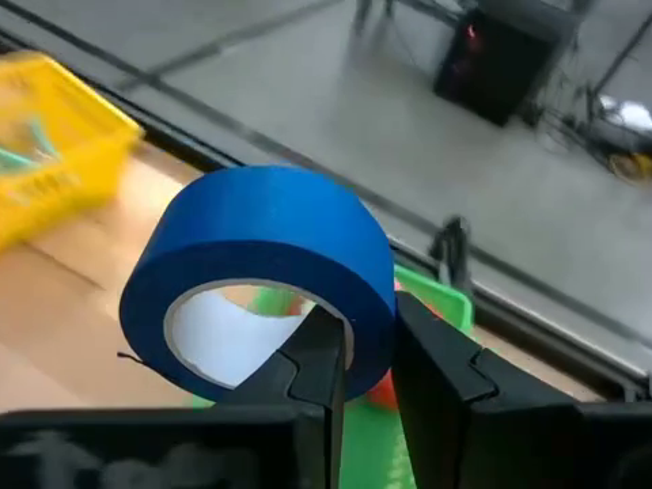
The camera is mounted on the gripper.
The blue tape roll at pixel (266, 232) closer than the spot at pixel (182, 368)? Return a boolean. True
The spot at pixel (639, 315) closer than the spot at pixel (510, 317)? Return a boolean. False
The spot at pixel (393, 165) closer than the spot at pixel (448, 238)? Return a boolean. False
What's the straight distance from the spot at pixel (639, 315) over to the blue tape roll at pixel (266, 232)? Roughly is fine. About 227 centimeters.
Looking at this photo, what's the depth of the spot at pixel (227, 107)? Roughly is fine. About 204 centimeters.
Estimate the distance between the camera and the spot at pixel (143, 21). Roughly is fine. About 234 centimeters.
